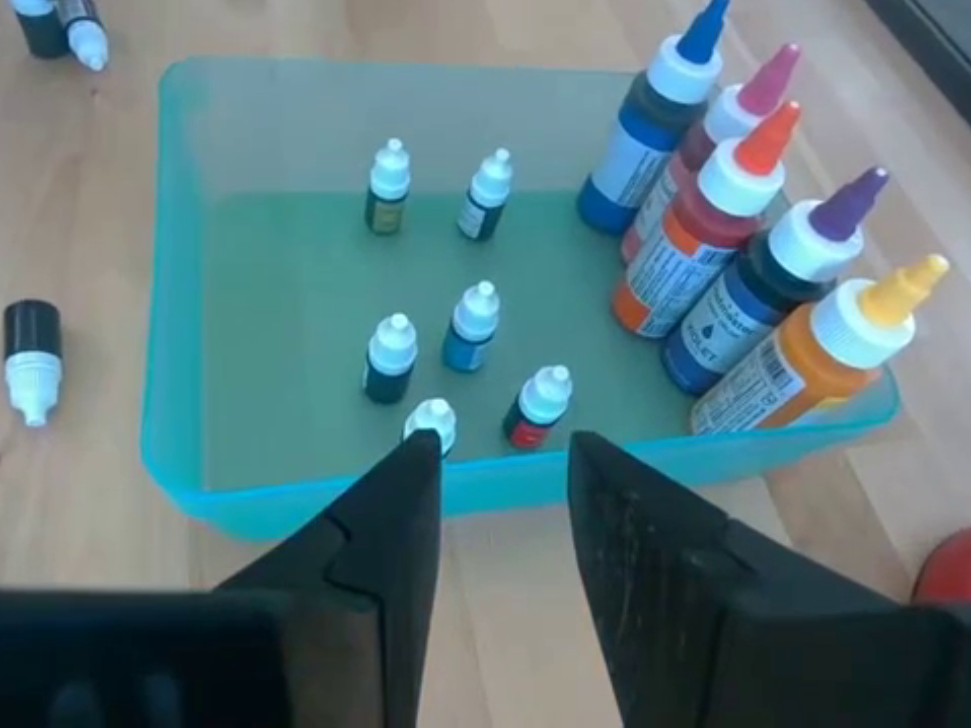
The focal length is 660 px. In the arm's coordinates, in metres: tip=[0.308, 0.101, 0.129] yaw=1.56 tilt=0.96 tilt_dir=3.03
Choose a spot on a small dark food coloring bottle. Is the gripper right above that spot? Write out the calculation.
Small dark food coloring bottle: at (394, 349)
Going straight down, the gripper lands at: (418, 642)
Error right in the picture ≈ -0.016 m
Error up in the picture ≈ 0.091 m
Picture right, in the arm's axes = (cos(yaw), sin(yaw)) = (cos(1.56), sin(1.56)) = (0.011, 1.000)
Picture up, in the arm's axes = (-sin(yaw), cos(yaw)) = (-1.000, 0.011)
Move = error right × picture right + error up × picture up = -0.016 × (0.011, 1.000) + 0.091 × (-1.000, 0.011) = (-0.091, -0.015) m
Goal = tip + move = (0.308, 0.101) + (-0.091, -0.015) = (0.217, 0.086) m
Distance to move = √((-0.091)² + (-0.015)²) = 0.092 m
Lined up (within 0.02 m)? 0.092 ≥ 0.02, so no
